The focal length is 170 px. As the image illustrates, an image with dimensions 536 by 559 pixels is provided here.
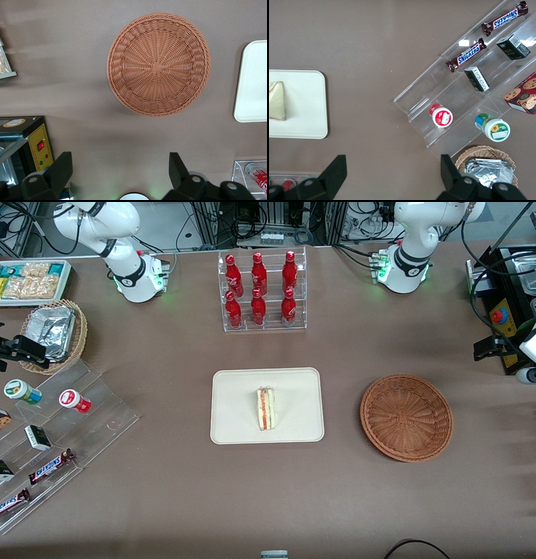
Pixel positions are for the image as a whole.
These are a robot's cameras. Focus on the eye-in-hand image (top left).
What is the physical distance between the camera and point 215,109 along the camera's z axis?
1.849 ft

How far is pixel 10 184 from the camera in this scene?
0.537 metres

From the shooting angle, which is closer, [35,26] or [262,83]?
[35,26]

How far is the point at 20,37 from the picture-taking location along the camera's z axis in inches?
19.98

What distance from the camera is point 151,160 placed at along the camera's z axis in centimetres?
63.5

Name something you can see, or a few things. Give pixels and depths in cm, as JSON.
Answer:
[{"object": "tray", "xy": [255, 82], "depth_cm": 53.1}]

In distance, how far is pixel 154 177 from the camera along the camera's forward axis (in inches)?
25.91

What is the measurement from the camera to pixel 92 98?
1.848ft

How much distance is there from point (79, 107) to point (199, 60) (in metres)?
0.414

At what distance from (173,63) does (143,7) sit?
0.180 meters

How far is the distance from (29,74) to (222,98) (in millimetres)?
643

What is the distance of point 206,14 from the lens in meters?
0.475

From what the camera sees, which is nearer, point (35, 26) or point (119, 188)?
point (35, 26)

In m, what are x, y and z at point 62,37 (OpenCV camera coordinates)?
(-0.214, -0.192, 0.504)

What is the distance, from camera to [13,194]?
0.098m

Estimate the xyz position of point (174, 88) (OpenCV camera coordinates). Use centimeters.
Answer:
(13.2, -3.5, 53.1)

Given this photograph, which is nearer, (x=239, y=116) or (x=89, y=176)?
(x=239, y=116)

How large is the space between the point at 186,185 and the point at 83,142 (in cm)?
57.3
